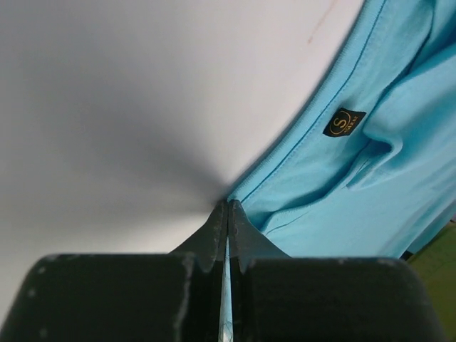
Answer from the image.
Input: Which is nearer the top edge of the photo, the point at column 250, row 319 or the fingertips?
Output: the fingertips
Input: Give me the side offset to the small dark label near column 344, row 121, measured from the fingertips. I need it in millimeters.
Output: 65 mm to the right
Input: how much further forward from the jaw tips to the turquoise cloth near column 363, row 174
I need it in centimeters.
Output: roughly 4.3 cm
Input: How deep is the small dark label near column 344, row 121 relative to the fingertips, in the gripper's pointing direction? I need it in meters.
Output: roughly 0.037 m
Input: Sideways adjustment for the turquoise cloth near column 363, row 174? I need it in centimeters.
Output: 9.6 cm to the right
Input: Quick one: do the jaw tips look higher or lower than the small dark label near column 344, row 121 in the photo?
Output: lower
